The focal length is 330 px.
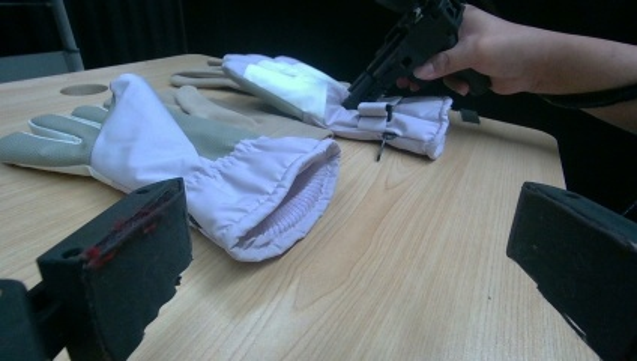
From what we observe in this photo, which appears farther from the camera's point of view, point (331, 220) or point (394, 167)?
point (394, 167)

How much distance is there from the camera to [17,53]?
1034 millimetres

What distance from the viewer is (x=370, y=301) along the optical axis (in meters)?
0.158

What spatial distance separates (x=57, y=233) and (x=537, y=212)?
227 millimetres

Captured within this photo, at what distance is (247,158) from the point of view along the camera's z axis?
7.53 inches

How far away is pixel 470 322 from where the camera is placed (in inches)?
5.99

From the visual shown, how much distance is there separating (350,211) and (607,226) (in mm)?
160

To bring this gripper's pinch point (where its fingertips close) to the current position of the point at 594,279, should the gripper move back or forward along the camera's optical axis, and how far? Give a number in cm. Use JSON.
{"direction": "back", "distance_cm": 4.6}

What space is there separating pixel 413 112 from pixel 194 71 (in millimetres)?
305

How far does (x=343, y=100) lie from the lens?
1.112 feet

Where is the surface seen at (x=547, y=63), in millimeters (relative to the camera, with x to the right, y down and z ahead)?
(199, -100, 278)

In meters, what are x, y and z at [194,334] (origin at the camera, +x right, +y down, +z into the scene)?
(-0.052, 0.066, 0.137)

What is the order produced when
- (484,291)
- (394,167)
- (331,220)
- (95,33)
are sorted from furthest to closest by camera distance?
(95,33), (394,167), (331,220), (484,291)

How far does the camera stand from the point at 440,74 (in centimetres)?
29.9

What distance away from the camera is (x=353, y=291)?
16.4 cm

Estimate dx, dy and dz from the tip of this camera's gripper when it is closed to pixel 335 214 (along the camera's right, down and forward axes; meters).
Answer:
(0.002, 0.016, 0.105)

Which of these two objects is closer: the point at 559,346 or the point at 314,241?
the point at 559,346

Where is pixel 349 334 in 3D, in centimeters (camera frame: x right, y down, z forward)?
(1.4, 6.8, 14.2)

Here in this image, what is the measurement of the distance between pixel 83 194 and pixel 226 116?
0.456ft

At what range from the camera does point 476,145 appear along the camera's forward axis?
1.107 ft

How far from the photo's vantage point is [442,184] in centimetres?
26.3

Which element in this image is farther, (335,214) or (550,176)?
(550,176)

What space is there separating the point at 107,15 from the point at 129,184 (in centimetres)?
113.1

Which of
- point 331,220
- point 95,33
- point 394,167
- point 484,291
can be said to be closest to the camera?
point 484,291

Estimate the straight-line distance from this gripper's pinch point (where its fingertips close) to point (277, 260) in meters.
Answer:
0.081

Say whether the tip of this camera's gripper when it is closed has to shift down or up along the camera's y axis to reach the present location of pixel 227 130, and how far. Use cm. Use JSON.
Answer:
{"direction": "up", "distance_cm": 4.6}

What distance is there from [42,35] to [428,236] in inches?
54.43
